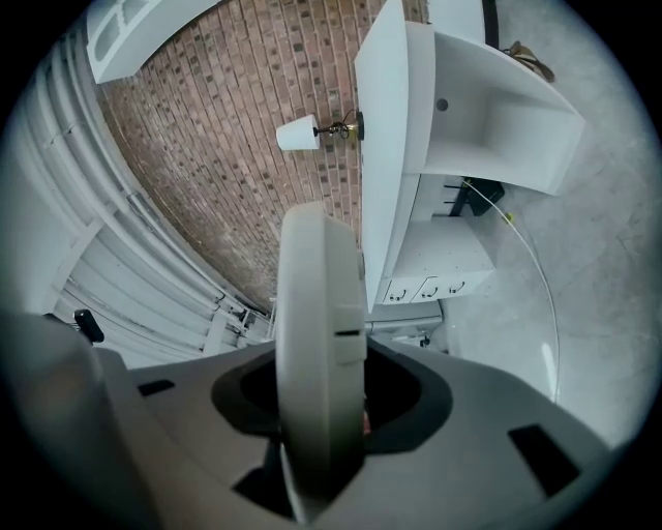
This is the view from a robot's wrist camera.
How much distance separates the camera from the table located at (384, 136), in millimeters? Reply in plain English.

Looking through the camera, the table located at (384, 136) is about 353 mm away.

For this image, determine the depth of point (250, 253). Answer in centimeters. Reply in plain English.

The depth of point (250, 253) is 142.5 cm.

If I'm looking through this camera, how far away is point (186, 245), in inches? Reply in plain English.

The camera sees point (186, 245) at a depth of 51.7 in.

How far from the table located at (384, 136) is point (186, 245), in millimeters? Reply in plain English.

A straight line from point (186, 245) to the table located at (384, 136) would be 1956 mm long.

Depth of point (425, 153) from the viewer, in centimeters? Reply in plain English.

From the viewpoint of this photo, point (425, 153) is 27.8 cm away.

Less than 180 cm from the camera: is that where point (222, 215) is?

yep

